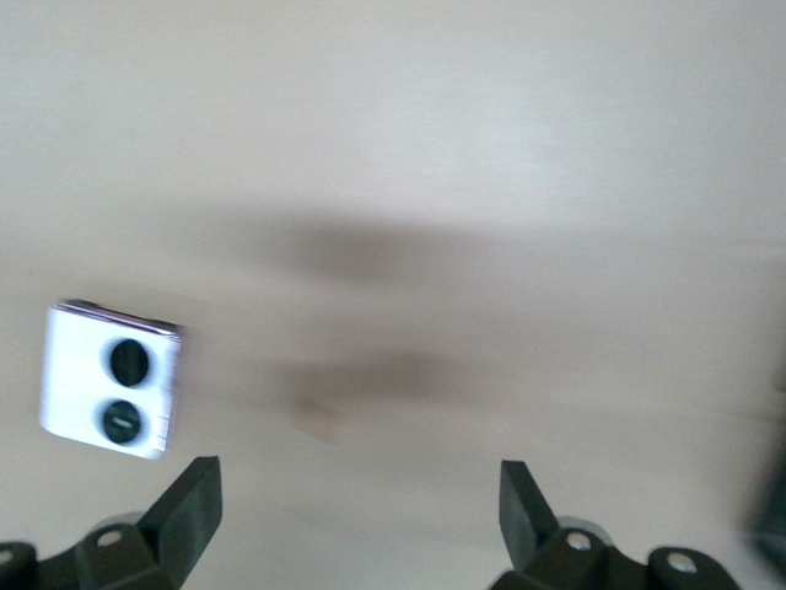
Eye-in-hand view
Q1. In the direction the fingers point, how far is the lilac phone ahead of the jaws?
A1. 130 millimetres

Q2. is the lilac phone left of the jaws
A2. yes

